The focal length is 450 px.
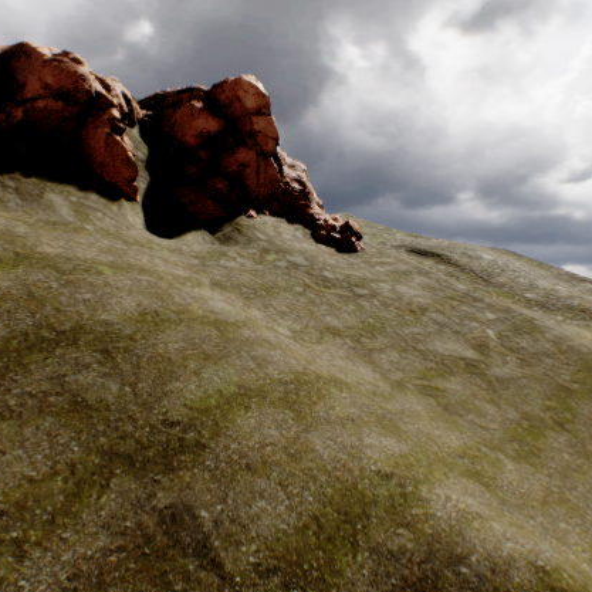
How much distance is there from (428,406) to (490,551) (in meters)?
5.94

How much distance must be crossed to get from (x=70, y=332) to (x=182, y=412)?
3356mm

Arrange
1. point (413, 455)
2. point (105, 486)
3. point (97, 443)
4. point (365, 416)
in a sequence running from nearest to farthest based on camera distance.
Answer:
point (105, 486) → point (97, 443) → point (413, 455) → point (365, 416)

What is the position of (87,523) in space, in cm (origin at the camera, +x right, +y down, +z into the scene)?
(-329, 357, 739)

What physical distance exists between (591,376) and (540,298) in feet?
73.0

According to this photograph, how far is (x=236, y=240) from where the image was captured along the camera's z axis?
22.6 m

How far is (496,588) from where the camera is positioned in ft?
24.3

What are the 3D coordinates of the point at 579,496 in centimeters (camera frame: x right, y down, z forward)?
(717, 503, 1172)

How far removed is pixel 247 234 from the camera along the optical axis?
2331 cm

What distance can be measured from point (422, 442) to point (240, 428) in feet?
15.2

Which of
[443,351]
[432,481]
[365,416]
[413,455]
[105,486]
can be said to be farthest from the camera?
[443,351]

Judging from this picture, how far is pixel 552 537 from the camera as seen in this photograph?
31.0 feet

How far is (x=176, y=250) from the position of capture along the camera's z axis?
60.6 ft

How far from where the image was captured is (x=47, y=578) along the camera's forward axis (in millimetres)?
6715

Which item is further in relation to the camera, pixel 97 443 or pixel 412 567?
pixel 97 443

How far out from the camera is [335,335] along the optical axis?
1631 cm

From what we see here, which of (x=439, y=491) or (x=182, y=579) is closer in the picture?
(x=182, y=579)

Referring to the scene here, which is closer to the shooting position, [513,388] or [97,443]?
[97,443]

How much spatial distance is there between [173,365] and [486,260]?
1753 inches

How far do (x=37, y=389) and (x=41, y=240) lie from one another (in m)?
6.12

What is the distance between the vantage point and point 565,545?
9353 mm

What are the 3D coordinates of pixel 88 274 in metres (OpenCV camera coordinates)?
(-5.78, -0.62, 12.70)

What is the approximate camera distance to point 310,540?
773cm
